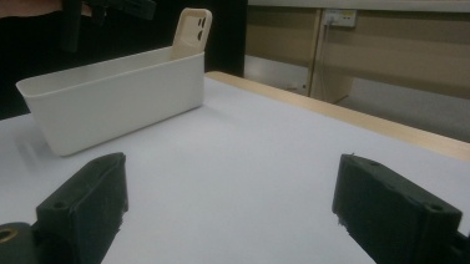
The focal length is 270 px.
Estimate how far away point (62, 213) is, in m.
0.062
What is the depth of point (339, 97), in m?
2.055
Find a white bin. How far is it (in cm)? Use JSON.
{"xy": [92, 102], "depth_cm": 36.9}
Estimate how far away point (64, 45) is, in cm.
39.8
